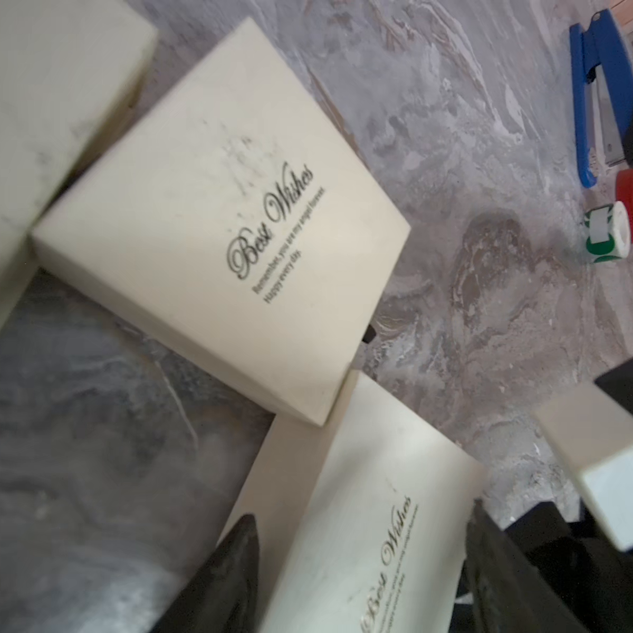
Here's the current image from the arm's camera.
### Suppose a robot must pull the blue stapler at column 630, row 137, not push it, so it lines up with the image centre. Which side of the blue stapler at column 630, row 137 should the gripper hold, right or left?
left

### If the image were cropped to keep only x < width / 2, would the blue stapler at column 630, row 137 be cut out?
yes

